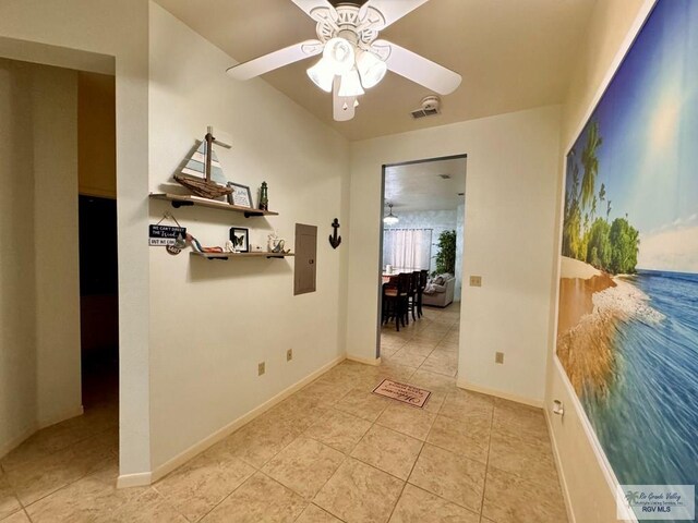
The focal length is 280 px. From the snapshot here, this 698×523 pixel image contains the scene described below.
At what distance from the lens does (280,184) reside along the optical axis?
2.41 metres

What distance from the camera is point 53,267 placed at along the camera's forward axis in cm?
204

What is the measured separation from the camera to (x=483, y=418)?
232 cm

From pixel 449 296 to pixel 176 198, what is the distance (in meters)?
6.63

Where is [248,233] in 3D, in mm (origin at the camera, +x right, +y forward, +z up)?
(-767, 2117, 211)

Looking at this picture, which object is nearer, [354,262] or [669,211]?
[669,211]

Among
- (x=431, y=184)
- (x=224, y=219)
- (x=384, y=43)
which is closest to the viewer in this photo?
(x=384, y=43)

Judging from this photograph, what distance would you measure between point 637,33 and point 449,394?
8.90 ft

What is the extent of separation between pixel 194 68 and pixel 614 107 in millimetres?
2171

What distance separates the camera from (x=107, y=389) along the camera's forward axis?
2.60 metres

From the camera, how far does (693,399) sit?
1.98ft

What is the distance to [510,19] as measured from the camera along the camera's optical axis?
5.03ft

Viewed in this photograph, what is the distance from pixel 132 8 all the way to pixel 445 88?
169cm

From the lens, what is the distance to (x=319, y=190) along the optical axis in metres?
2.89

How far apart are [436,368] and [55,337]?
138 inches

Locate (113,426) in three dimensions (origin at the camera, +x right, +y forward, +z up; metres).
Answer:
(-1.75, 2.08, -1.23)

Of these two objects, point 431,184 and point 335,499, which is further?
point 431,184

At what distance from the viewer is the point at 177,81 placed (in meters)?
1.64

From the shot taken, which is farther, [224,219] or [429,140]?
[429,140]

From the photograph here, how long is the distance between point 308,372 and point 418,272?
10.9 feet

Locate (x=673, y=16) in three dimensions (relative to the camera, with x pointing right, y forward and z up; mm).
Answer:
(816, 701, 616)

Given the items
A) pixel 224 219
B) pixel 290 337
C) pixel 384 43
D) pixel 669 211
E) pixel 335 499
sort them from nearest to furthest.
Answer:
pixel 669 211, pixel 384 43, pixel 335 499, pixel 224 219, pixel 290 337

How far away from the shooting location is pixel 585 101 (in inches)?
62.0
